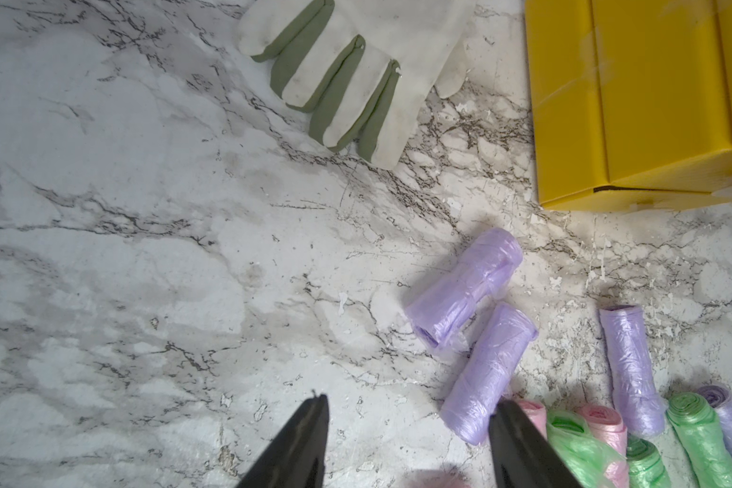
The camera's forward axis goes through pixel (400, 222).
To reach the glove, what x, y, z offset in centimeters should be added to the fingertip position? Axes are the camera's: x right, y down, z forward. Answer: -3.8, -21.0, 16.4
